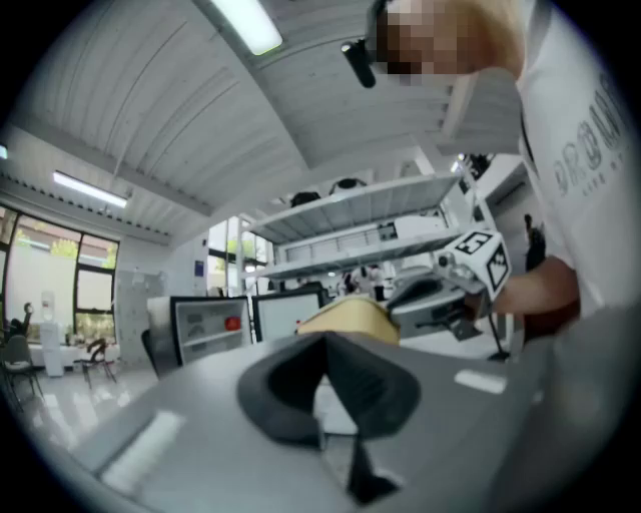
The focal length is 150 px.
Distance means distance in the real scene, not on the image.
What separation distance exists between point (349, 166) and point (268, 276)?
158.9 cm

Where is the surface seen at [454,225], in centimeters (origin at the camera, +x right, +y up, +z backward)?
(133.8, 30.5, -123.3)

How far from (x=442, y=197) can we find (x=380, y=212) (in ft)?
2.10

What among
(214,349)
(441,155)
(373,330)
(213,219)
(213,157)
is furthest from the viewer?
(213,219)

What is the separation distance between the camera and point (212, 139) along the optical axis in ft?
4.07

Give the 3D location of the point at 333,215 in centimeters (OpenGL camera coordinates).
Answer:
(9.9, 36.5, -134.7)

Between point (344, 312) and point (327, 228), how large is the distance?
4.861ft

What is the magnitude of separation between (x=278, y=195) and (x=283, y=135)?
3.185 ft

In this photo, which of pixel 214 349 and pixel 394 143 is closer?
pixel 214 349

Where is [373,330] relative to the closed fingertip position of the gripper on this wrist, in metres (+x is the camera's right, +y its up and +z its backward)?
(0.050, -0.031, -0.047)

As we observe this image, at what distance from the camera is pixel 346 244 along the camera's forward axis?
5.96 metres

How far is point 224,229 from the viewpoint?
189.88 inches

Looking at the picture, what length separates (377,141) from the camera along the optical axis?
5.339ft

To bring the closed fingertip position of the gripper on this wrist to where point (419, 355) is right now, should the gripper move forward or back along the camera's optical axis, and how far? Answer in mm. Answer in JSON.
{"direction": "back", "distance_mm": 53}

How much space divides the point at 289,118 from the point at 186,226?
316.0 cm

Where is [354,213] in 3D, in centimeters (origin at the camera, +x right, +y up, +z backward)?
(29.4, 38.8, -135.0)

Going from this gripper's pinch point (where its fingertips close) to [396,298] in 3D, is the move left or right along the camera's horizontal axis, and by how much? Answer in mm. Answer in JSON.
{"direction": "right", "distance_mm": 95}

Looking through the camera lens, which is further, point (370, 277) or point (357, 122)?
point (370, 277)

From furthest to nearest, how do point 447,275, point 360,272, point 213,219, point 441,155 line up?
point 360,272, point 213,219, point 441,155, point 447,275

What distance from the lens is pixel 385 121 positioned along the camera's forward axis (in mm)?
1356

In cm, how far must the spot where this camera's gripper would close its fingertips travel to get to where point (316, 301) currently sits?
80.4

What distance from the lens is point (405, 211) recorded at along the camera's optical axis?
4.694 feet

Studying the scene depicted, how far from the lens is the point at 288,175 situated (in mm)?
1965

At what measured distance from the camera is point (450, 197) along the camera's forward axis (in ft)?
4.16

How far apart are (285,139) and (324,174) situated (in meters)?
0.68

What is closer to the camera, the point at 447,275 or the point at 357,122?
the point at 447,275

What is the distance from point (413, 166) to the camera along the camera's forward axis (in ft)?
10.11
